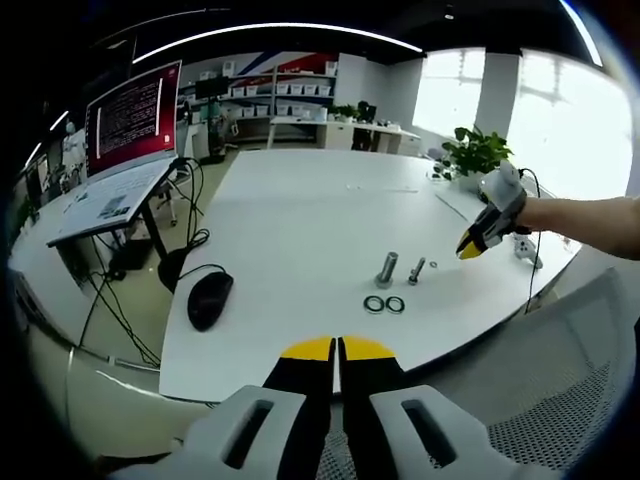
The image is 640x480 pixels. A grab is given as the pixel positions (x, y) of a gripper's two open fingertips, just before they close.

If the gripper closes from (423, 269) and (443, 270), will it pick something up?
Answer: No

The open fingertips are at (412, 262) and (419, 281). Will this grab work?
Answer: Yes

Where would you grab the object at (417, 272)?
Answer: [[405, 271], [427, 271]]

